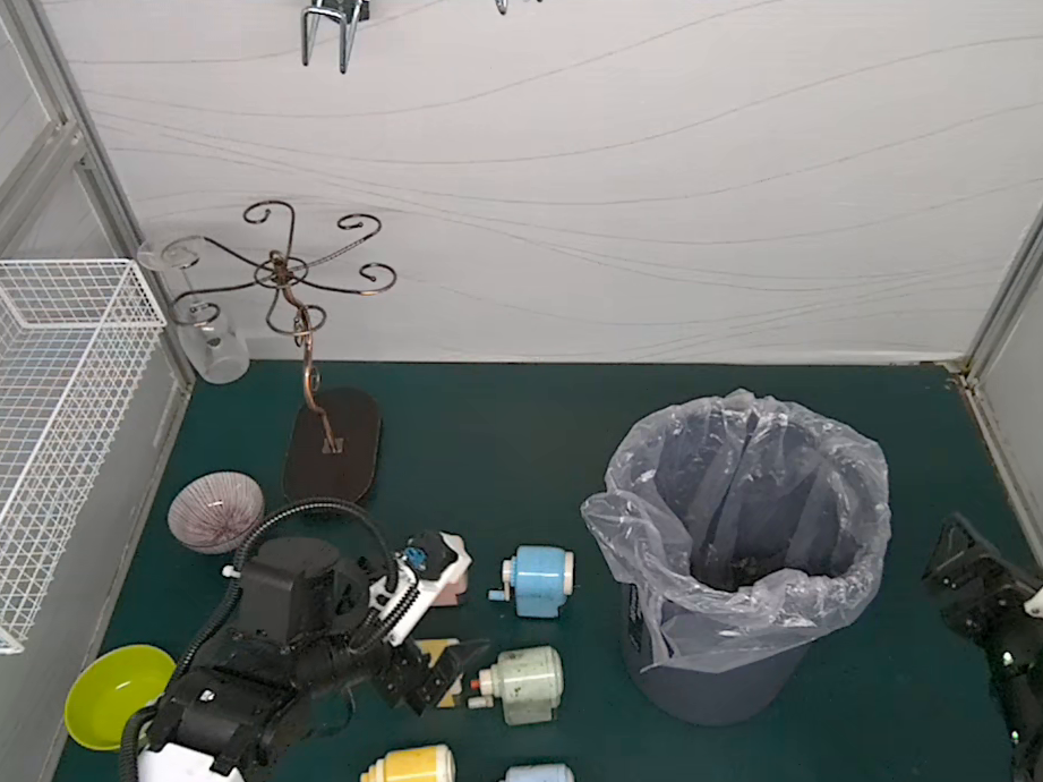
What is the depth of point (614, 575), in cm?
73.7
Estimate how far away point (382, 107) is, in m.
0.95
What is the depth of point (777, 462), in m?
0.81
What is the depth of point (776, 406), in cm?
81.0
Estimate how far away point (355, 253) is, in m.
0.91
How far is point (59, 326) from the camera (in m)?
0.82
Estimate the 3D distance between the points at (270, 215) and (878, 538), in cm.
73.1
